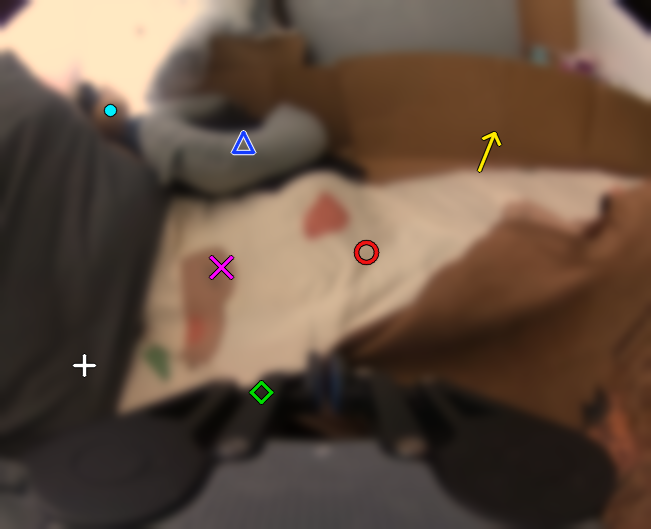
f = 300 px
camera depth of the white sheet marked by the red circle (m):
0.373
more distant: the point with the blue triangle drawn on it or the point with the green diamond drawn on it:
point with the blue triangle drawn on it
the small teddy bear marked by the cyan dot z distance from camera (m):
0.336
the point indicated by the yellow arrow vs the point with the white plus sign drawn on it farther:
point indicated by the yellow arrow
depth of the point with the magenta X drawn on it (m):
0.362
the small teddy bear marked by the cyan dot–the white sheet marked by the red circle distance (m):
0.466
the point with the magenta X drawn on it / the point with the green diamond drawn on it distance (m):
0.297
